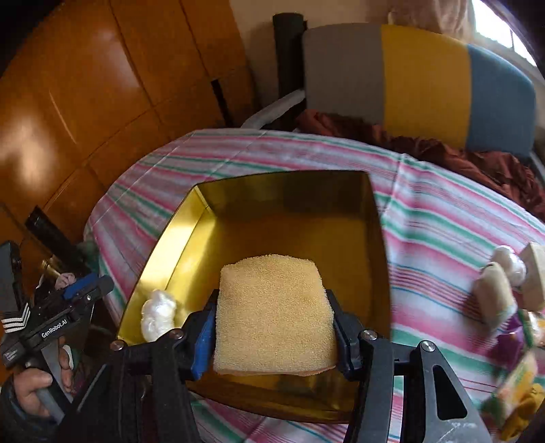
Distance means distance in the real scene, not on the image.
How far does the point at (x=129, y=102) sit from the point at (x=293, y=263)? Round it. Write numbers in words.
ninety-nine centimetres

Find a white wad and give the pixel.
(x=158, y=315)

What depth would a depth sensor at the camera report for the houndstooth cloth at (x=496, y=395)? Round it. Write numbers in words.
not visible

